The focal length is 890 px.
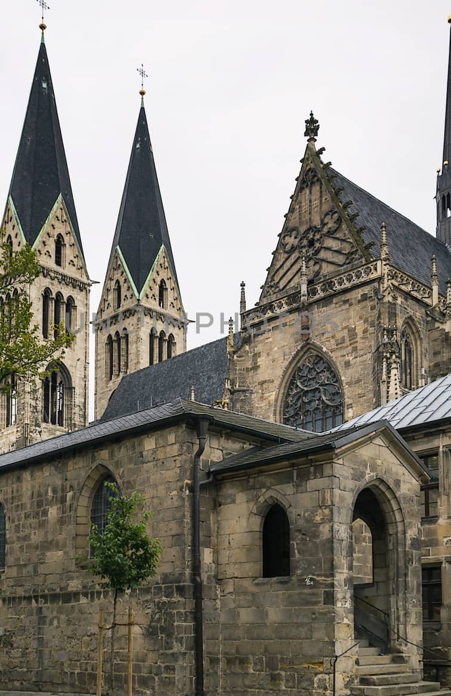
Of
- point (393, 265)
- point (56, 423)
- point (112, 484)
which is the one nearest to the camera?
point (112, 484)

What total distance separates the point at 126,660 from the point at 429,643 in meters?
5.65

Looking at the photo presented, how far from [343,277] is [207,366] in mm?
21367

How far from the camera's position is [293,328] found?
3474cm

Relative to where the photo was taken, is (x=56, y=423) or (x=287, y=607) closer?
(x=287, y=607)

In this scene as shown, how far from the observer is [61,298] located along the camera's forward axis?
2634 inches

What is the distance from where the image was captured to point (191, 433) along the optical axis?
53.6ft

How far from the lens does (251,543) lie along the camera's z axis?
51.1 ft

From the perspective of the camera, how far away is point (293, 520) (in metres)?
14.5

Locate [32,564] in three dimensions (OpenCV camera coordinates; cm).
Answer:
(-429, 481, 1984)

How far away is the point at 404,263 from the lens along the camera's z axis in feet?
118

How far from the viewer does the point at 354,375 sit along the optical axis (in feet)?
105

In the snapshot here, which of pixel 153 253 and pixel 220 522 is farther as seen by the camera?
pixel 153 253

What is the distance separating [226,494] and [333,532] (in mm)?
2841

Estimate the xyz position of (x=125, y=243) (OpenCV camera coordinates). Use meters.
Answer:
(-8.18, -8.49, 72.13)

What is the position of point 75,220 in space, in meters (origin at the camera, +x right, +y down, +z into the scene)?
(-11.79, -9.99, 69.29)

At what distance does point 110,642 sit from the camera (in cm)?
1678

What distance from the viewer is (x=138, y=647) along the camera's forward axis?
1625cm

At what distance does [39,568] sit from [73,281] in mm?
49697

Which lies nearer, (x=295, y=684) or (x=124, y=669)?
(x=295, y=684)

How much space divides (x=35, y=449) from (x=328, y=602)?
11342mm

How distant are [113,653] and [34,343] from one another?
307 inches

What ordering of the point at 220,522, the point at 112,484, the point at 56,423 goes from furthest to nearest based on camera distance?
the point at 56,423, the point at 220,522, the point at 112,484
